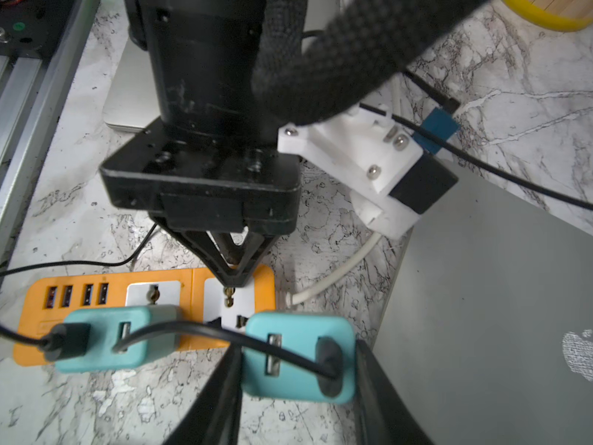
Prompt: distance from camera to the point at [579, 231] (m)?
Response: Approximately 0.238 m

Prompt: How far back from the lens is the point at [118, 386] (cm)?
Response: Approximately 17.8 cm

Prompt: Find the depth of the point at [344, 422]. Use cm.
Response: Approximately 18.5 cm

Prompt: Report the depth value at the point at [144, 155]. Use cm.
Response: Approximately 8.8 cm

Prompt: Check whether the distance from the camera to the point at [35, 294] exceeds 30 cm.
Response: No

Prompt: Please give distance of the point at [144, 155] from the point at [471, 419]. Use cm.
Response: Approximately 25.7 cm

